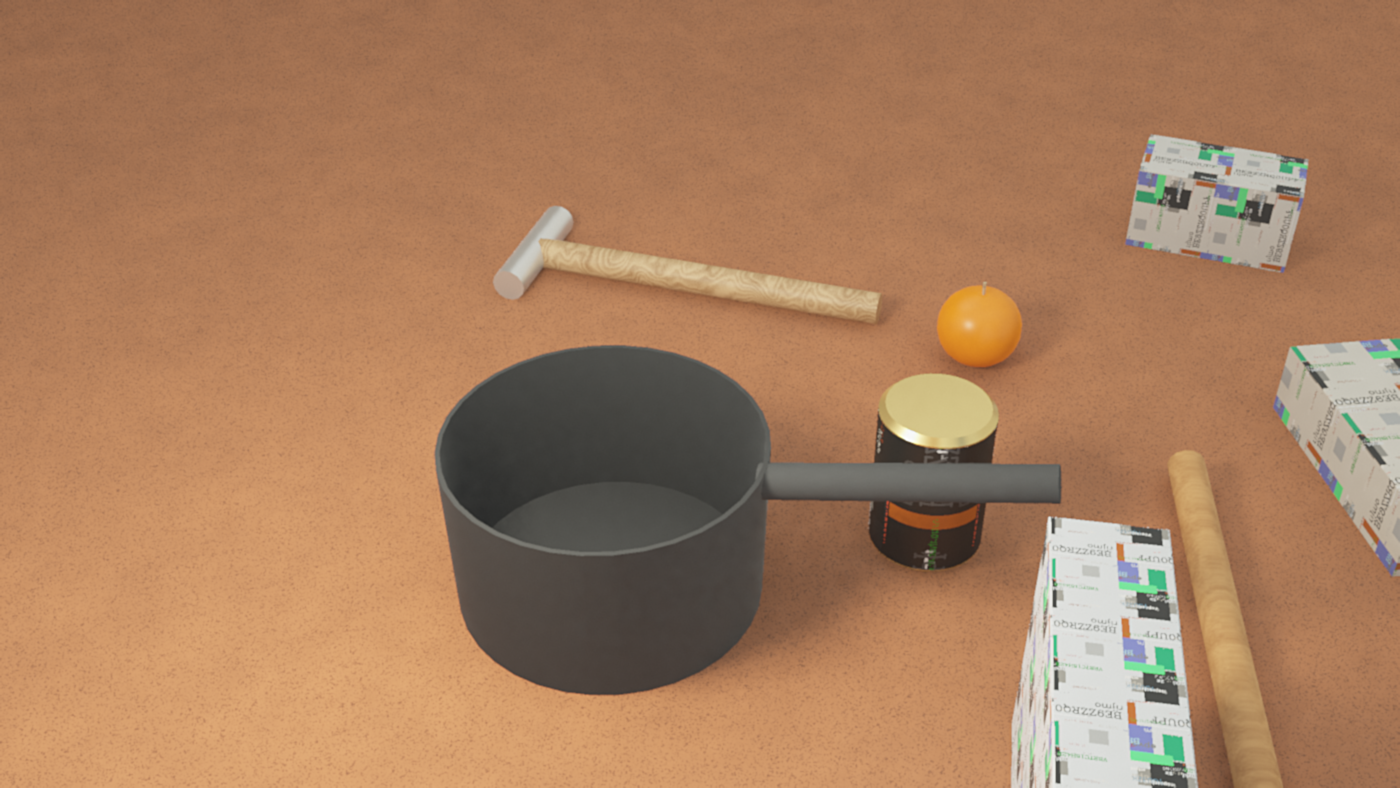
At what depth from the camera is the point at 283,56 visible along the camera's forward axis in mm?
1614

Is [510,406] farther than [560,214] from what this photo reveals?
No

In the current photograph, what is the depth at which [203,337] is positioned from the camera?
3.914 feet

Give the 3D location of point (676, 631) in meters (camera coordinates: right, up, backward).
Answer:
(-0.014, -0.137, -0.874)

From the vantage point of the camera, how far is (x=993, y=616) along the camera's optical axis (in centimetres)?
94.4

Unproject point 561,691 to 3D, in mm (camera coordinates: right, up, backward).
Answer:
(-82, -176, -896)

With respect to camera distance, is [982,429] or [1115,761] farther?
[982,429]

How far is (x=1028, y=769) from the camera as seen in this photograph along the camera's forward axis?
0.754 meters

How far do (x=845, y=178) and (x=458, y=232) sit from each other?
35.7 cm

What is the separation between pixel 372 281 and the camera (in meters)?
1.257

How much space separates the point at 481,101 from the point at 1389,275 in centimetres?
86.0

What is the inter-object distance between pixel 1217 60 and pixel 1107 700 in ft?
3.610

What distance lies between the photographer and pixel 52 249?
1.300m

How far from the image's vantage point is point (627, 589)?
2.758 feet

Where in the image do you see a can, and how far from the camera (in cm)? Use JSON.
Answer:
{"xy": [932, 435], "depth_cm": 91.3}

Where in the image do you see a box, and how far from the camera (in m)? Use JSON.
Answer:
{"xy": [1217, 202], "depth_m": 1.247}

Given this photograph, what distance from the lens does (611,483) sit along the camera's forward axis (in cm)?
104.2

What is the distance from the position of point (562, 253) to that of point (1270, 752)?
0.676 metres

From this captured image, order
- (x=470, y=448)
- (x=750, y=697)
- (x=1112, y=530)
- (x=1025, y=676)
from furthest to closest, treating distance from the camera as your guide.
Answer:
(x=470, y=448) → (x=750, y=697) → (x=1025, y=676) → (x=1112, y=530)
